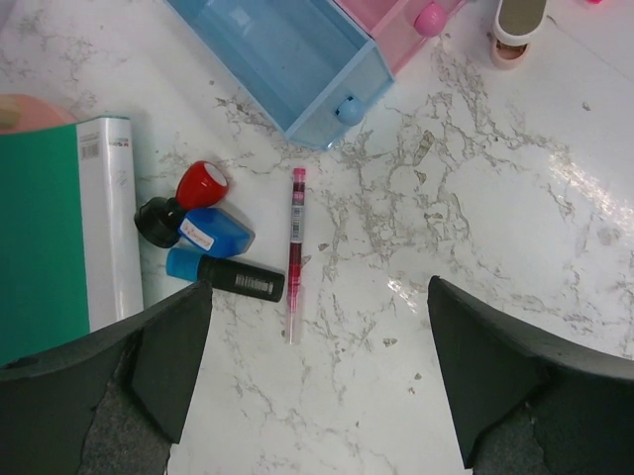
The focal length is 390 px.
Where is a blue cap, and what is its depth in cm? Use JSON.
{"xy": [183, 261], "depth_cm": 33.0}
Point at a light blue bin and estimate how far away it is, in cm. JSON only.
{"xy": [311, 68], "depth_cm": 30.0}
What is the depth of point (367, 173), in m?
0.296
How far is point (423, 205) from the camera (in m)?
0.286
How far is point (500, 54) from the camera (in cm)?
25.3
